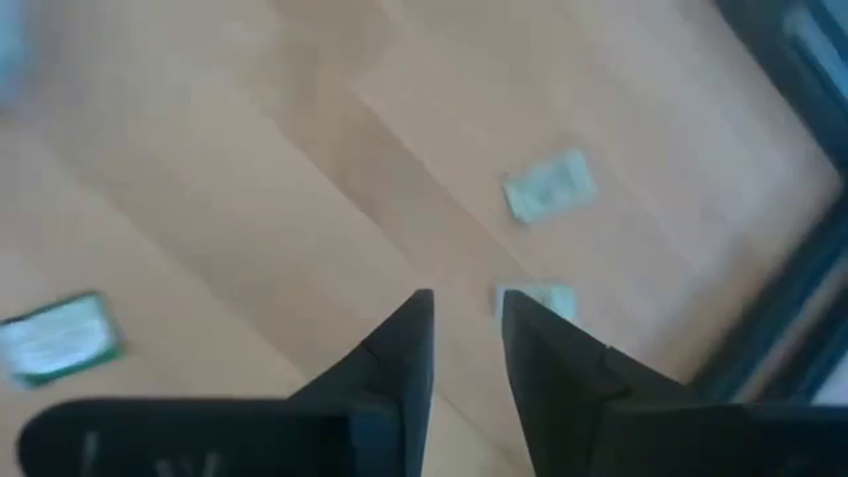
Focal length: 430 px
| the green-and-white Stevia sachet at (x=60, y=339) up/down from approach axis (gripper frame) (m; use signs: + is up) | -0.073 |
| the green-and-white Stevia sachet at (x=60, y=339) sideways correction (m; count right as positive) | -0.202 |
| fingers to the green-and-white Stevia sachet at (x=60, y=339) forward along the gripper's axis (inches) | 3.7 |
